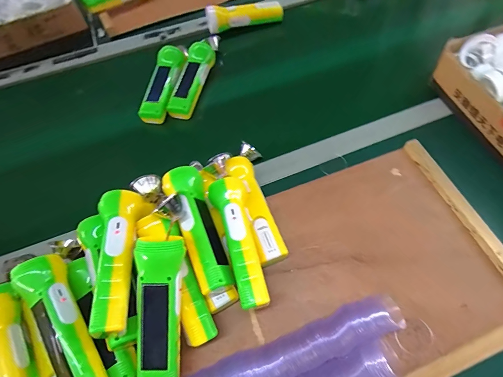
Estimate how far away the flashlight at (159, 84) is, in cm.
58.7
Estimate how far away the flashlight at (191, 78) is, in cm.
59.0
